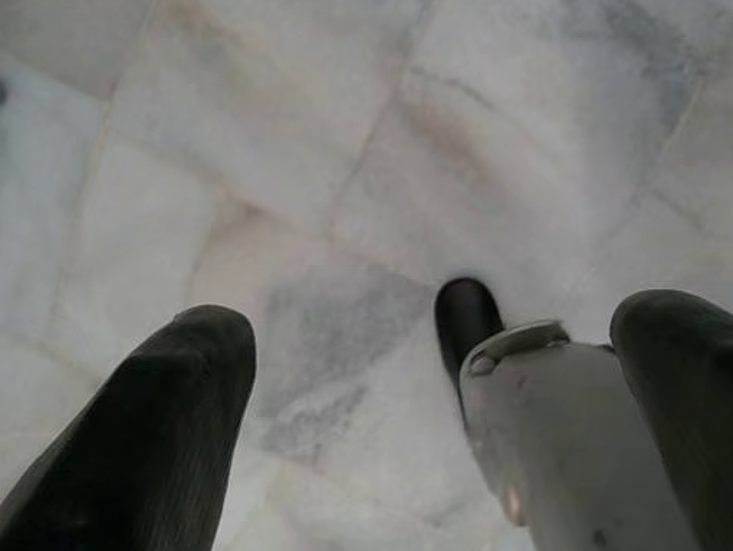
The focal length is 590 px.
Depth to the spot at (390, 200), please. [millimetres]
620 millimetres
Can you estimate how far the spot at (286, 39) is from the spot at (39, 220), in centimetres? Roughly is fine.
34 centimetres
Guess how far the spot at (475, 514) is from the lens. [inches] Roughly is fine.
25 inches
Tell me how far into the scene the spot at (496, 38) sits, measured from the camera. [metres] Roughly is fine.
0.60 metres
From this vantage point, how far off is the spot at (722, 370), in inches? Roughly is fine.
3 inches
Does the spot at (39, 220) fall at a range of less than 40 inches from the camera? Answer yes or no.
yes
